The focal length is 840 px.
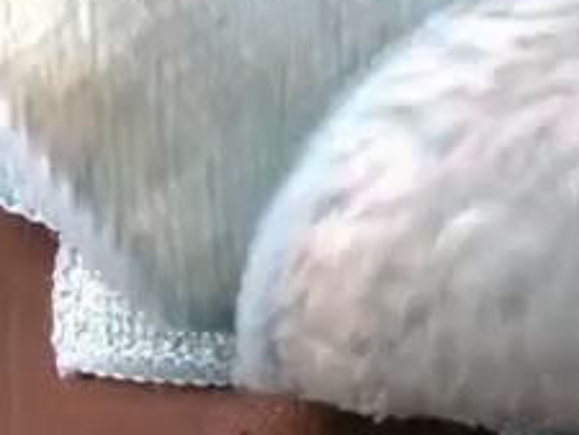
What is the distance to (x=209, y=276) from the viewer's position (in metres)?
0.096

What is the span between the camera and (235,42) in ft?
0.311

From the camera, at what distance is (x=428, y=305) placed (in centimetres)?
7.1

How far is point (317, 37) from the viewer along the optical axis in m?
0.093

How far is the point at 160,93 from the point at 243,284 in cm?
2.3

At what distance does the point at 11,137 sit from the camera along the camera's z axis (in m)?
0.100

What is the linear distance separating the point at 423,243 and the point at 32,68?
0.052m

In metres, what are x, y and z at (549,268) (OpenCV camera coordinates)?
(0.021, 0.004, 0.065)

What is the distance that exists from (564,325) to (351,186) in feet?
0.078

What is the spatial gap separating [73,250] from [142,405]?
0.019 m

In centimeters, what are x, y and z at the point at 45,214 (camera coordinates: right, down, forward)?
(-2.7, 0.0, 10.2)

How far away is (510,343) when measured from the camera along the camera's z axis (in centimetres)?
6.7

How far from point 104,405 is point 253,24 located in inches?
1.84

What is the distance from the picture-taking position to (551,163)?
0.066m

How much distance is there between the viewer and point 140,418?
0.101 meters

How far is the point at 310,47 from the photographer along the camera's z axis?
9.3 cm

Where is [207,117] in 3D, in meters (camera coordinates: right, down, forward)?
(-0.009, -0.011, 0.096)

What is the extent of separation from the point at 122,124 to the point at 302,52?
0.85 inches
